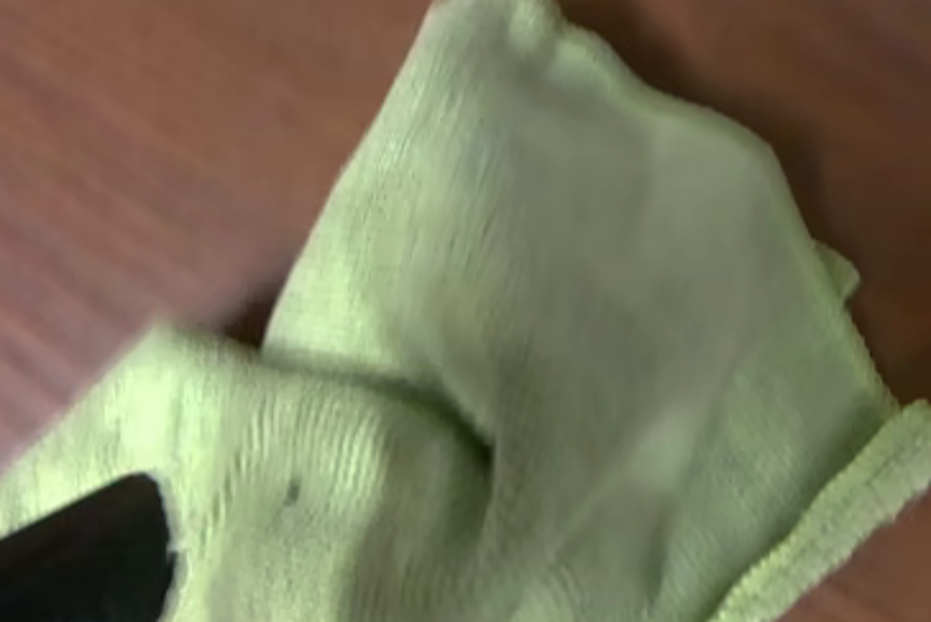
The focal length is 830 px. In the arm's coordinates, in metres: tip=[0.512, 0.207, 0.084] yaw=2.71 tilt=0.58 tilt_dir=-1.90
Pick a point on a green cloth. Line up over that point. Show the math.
Green cloth: at (556, 441)
Spot straight below the gripper: (585, 465)
Gap right in the picture: about -0.007 m
Gap up in the picture: about 0.005 m
Picture right, in the arm's axes = (cos(yaw), sin(yaw)) = (cos(2.71), sin(2.71)) = (-0.908, 0.418)
Picture up, in the arm's axes = (-sin(yaw), cos(yaw)) = (-0.418, -0.908)
Move = gap right * picture right + gap up * picture up = -0.007 * (-0.908, 0.418) + 0.005 * (-0.418, -0.908) = (0.004, -0.007) m
Goal = tip + move = (0.512, 0.207) + (0.004, -0.007) = (0.516, 0.200) m
Length of the move = sqrt(0.004^2 + (-0.007)^2) = 0.008 m
Lined up to begin with (within 0.02 m)? 0.008 < 0.02, so yes
